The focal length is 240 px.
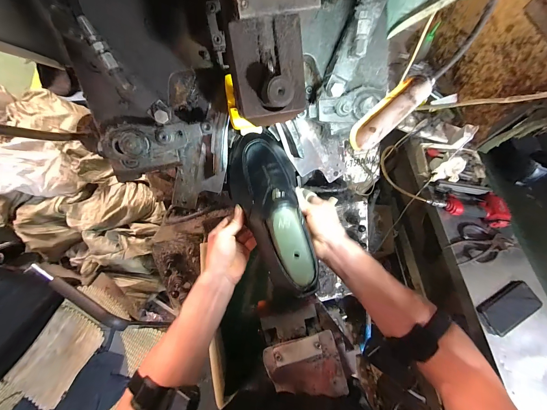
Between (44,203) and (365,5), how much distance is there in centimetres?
254.7

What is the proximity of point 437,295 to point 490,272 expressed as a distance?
24.87 inches

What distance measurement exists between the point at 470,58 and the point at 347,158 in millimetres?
537

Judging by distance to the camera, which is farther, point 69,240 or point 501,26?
point 69,240

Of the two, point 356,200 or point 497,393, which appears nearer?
point 497,393

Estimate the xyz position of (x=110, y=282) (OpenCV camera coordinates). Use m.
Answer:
(-1.126, 0.536, 1.679)

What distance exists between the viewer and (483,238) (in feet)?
2.62

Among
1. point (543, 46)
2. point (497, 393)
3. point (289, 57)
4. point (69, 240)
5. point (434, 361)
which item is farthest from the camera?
point (69, 240)

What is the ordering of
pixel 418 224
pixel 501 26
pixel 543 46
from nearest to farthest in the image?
pixel 543 46 < pixel 501 26 < pixel 418 224

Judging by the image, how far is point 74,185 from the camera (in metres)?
1.81

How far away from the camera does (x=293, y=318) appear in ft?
1.49

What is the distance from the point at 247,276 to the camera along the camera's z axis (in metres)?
0.74

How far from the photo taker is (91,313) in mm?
911

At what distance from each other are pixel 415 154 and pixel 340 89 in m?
0.70

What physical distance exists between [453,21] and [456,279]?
3.144 feet

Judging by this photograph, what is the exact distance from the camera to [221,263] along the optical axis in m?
0.40

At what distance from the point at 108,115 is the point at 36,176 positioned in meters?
2.27

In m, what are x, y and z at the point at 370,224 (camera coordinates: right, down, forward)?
(0.533, 0.106, 1.330)

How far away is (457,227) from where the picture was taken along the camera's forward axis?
0.82m

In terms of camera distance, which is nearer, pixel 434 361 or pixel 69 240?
pixel 434 361

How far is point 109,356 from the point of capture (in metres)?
1.01

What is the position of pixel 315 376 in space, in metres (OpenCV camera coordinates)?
(0.077, 0.317, 0.450)

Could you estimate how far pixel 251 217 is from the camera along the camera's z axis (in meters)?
0.41
